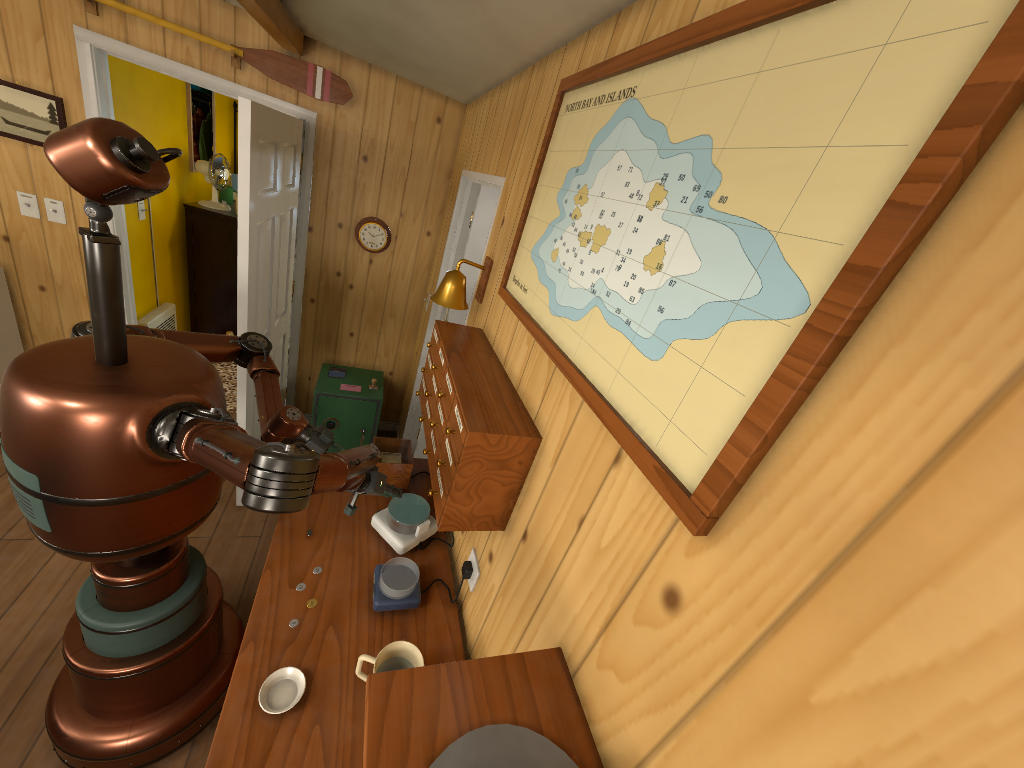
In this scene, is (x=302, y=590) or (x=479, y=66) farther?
(x=479, y=66)

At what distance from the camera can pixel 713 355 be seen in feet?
1.493

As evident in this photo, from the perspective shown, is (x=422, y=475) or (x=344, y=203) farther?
(x=344, y=203)

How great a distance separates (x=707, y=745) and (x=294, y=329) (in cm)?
286.5

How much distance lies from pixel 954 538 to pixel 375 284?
108.97 inches

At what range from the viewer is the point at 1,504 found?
5.990ft

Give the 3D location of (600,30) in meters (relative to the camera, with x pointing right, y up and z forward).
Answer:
(0.196, 0.781, 0.853)

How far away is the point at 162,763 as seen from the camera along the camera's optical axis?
1.286m

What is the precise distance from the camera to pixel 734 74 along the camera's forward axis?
48.3 centimetres

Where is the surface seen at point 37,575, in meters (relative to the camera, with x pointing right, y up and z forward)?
(-2.001, -0.808, 1.629)

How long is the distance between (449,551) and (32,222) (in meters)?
2.763

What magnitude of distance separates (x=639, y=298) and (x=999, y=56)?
1.205 feet

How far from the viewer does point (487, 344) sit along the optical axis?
1.248 m

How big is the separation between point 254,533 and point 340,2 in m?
2.370

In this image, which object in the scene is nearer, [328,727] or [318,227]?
[328,727]

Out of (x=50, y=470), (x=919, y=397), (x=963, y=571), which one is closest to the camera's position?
(x=963, y=571)

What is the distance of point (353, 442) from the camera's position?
8.855 feet

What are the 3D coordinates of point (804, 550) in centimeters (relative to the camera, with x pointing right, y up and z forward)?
(26.6, -15.1, 35.1)

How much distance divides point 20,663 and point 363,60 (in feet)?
9.726

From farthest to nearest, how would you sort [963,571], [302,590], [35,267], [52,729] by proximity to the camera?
1. [35,267]
2. [52,729]
3. [302,590]
4. [963,571]

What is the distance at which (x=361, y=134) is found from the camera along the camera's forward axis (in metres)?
2.198

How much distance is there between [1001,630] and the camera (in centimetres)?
24.4

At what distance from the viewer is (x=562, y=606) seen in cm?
68.8
